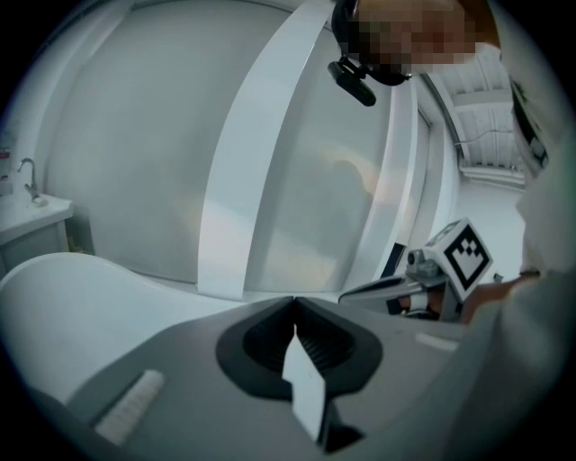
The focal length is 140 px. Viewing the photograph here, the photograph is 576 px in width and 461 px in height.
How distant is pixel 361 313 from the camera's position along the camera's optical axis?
67 mm

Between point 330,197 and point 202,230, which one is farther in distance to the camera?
point 330,197

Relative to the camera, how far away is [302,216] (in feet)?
2.602

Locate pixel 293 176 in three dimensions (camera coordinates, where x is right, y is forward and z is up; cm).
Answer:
(2.0, 70.9, 29.5)

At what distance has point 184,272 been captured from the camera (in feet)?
2.063

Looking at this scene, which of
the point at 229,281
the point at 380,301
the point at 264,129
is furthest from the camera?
the point at 229,281

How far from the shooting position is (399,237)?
126.8cm

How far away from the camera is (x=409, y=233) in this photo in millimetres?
1343

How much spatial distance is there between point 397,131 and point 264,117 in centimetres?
112.2

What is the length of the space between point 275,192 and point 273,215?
0.127 meters

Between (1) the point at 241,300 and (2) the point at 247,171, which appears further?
(1) the point at 241,300

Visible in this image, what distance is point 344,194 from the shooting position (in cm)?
85.6

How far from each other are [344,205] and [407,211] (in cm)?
96.9

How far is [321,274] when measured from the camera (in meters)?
0.974

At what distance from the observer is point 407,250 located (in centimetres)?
138.1

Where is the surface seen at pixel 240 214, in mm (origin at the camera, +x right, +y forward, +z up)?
(-192, 505, 59)

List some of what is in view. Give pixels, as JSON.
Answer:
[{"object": "tap", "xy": [33, 186]}]

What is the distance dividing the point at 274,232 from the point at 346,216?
20.19 inches
